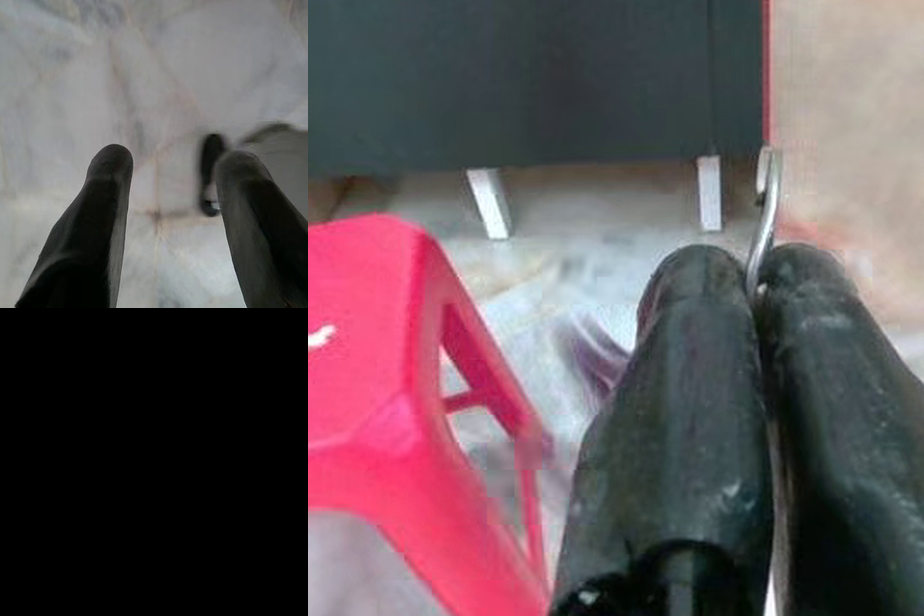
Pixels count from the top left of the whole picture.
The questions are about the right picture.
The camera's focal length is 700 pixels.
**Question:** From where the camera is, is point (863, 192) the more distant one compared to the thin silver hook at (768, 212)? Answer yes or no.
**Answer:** yes

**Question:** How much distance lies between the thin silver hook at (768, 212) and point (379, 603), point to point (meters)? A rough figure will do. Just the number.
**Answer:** 0.92

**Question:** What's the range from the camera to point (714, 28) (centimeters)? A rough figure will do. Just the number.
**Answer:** 90

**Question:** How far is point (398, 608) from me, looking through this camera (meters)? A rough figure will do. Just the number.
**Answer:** 0.88

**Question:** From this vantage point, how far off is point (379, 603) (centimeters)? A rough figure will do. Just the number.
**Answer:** 89

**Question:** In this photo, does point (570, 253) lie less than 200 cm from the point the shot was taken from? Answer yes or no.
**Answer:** yes

